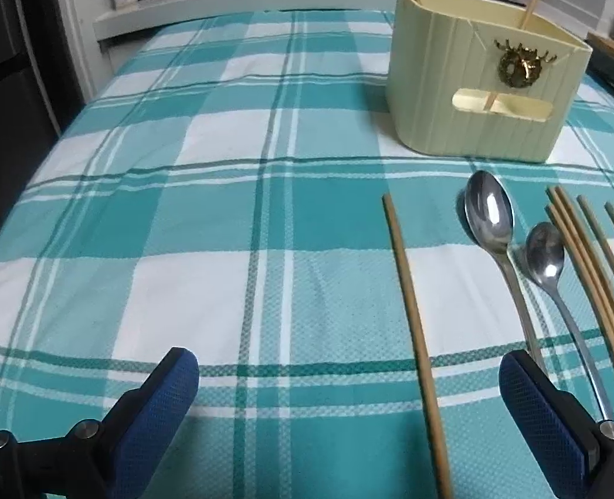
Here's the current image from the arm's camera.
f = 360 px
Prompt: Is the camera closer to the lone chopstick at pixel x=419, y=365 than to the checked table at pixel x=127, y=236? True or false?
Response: true

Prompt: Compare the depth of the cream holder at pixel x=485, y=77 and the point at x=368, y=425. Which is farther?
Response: Probably the cream holder at pixel x=485, y=77.

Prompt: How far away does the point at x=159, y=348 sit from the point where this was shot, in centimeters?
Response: About 18.5 cm.

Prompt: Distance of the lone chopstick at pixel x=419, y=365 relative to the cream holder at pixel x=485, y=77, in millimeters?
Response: That's roughly 211 mm.

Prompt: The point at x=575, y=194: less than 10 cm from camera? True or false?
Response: false

